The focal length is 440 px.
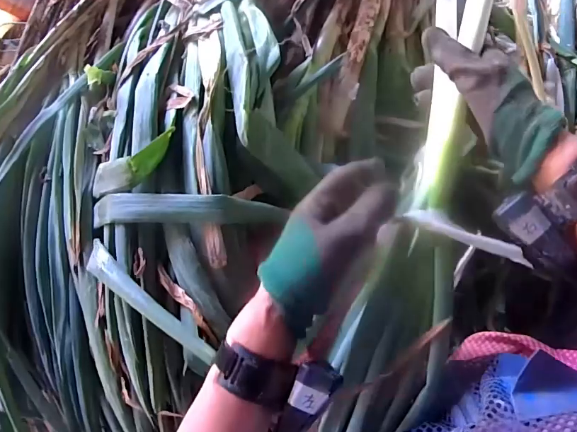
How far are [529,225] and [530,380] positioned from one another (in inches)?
4.66

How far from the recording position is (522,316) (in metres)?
0.730

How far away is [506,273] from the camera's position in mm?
694

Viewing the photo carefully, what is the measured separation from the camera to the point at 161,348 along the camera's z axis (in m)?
0.466

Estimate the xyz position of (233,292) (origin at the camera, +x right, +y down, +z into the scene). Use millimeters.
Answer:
(-59, 77, 448)

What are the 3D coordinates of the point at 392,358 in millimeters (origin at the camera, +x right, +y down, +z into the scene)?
(89, 126, 362)

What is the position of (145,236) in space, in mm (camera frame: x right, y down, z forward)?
(-159, 17, 461)

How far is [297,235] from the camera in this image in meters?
0.338

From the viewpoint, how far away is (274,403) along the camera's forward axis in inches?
12.49

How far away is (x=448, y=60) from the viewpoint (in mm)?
317

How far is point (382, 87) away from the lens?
645 mm

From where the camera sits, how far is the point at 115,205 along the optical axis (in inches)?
18.34

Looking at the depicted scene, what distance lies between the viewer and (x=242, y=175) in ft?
1.553

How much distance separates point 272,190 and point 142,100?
202 millimetres
